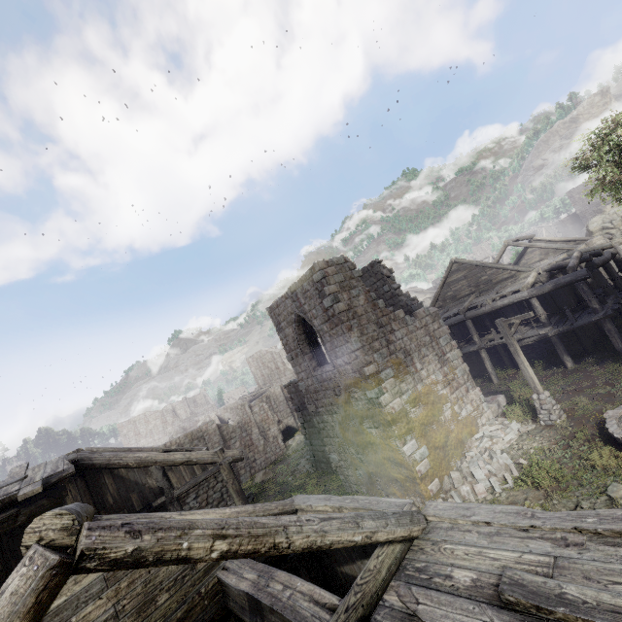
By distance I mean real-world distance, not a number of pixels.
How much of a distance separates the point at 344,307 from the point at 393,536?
8.97 m

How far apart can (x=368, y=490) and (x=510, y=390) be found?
372 inches

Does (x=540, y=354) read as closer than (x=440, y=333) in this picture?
No

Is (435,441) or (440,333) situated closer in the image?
(435,441)

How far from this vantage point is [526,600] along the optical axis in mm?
3402

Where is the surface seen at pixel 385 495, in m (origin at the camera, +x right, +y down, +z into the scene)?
(3.34, 8.26, 13.95)

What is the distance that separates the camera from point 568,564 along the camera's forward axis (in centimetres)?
369

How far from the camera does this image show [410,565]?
4820 millimetres

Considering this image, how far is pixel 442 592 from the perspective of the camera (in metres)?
4.12

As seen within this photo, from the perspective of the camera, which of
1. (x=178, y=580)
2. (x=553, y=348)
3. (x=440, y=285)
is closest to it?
(x=178, y=580)

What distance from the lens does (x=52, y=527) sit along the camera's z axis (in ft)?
10.1

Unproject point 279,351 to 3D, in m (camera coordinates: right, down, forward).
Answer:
(-4.64, 5.93, 45.72)

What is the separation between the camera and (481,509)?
512 cm

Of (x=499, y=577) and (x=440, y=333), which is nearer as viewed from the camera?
(x=499, y=577)

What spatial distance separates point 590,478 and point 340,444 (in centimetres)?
957

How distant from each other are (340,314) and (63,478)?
34.9ft

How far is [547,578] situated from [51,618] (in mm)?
8155

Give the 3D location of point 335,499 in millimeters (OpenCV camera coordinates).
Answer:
(612, 4646, 7684)

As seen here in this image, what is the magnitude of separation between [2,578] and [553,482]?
17334 millimetres

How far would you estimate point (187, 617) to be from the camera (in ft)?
21.6

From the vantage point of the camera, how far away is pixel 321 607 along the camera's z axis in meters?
4.74

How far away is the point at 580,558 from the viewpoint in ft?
12.1

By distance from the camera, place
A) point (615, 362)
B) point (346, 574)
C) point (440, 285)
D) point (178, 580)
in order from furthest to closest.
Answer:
point (440, 285)
point (615, 362)
point (346, 574)
point (178, 580)
